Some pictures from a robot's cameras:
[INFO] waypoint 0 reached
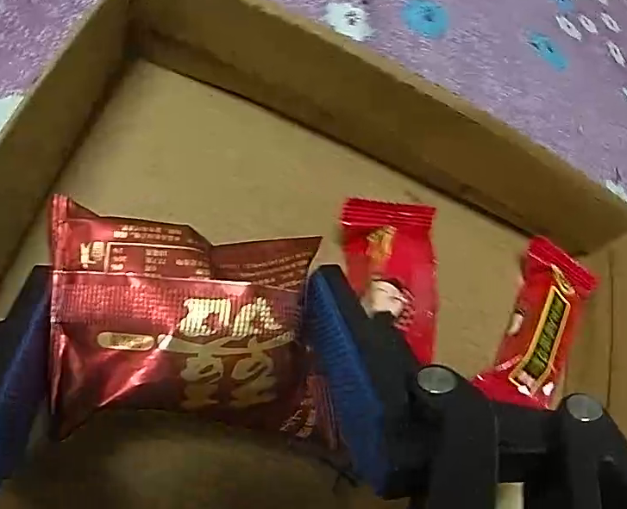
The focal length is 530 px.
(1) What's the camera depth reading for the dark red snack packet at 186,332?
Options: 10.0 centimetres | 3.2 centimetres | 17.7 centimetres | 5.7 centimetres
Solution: 10.0 centimetres
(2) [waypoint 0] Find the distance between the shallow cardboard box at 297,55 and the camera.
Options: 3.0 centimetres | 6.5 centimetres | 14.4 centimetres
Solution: 14.4 centimetres
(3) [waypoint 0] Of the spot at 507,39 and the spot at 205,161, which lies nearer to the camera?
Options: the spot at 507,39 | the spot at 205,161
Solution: the spot at 205,161
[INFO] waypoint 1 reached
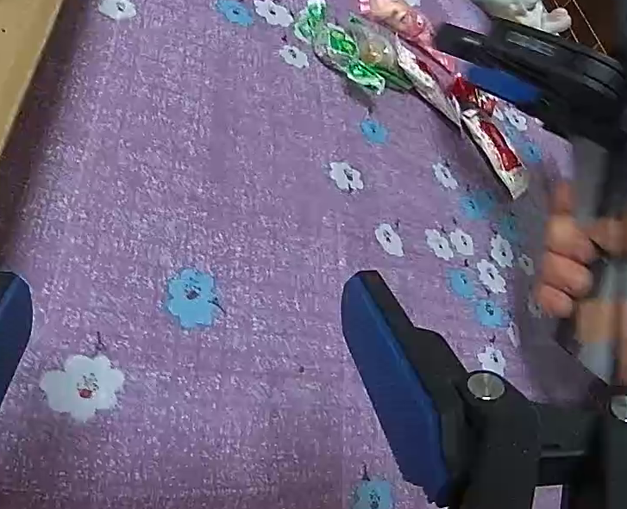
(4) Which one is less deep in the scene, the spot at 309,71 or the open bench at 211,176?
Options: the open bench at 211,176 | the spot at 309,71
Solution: the open bench at 211,176
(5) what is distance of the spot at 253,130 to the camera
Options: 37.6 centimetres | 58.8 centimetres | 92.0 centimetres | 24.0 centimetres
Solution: 24.0 centimetres
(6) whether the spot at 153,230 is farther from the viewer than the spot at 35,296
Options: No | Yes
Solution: Yes
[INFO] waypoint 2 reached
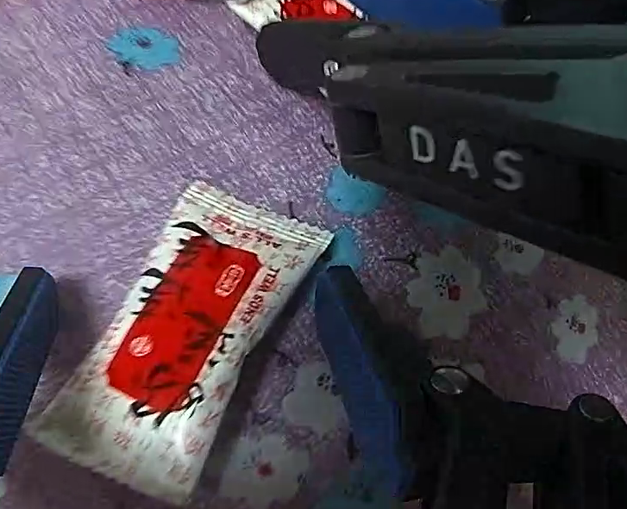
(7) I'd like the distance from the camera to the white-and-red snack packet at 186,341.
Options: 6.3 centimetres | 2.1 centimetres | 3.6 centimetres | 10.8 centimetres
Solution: 10.8 centimetres
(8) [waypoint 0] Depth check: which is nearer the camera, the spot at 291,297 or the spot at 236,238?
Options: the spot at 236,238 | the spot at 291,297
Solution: the spot at 291,297
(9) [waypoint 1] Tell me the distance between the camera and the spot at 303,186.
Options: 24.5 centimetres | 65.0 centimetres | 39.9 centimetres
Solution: 24.5 centimetres
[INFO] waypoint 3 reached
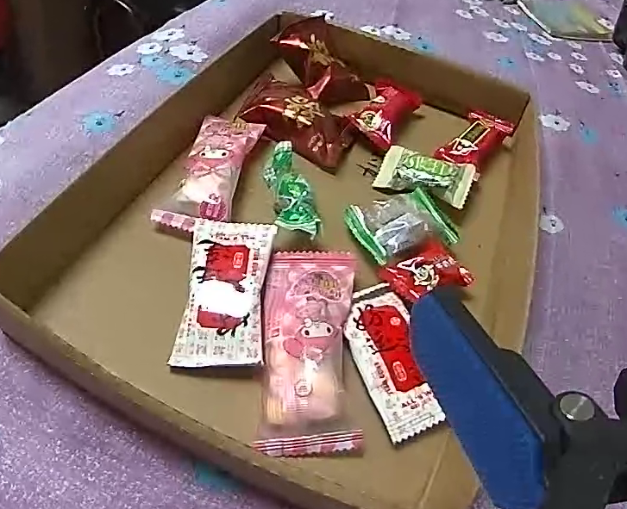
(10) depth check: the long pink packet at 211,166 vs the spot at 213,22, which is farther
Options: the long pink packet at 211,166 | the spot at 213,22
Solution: the spot at 213,22
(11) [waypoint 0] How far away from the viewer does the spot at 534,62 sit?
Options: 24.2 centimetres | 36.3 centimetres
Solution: 24.2 centimetres
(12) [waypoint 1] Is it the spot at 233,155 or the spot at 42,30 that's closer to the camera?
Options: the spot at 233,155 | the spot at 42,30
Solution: the spot at 42,30
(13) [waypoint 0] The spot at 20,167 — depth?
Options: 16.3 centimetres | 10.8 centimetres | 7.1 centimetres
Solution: 10.8 centimetres
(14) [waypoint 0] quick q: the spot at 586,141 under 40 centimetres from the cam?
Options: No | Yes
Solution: Yes
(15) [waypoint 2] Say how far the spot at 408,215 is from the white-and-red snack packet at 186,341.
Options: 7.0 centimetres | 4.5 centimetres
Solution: 7.0 centimetres
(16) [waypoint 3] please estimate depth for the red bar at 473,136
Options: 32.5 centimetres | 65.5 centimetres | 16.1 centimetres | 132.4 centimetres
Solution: 32.5 centimetres
